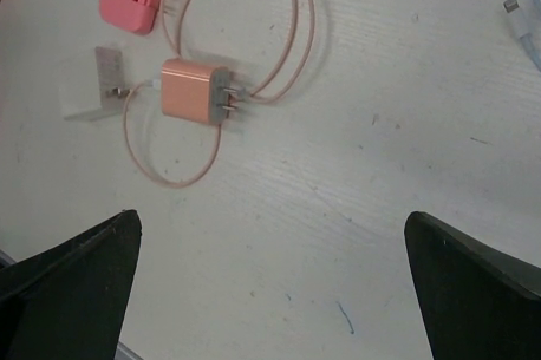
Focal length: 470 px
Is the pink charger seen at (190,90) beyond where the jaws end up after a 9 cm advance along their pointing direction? Yes
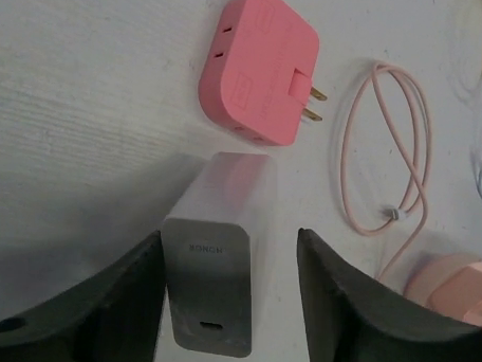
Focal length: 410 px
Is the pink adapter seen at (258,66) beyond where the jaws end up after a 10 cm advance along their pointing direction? No
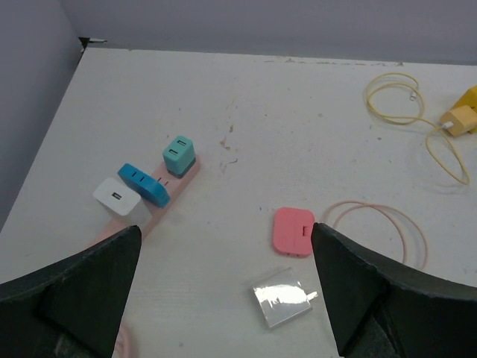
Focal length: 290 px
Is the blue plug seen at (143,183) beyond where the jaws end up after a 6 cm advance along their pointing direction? Yes
